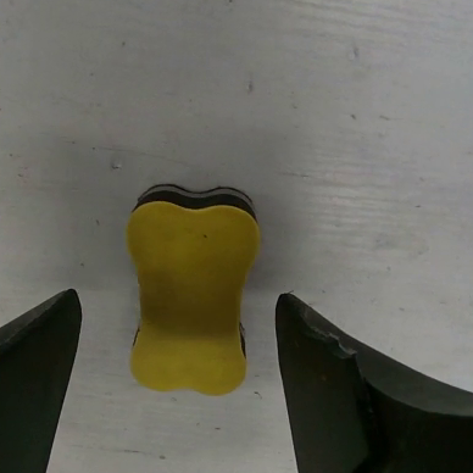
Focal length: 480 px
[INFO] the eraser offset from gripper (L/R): Right 0.004 metres
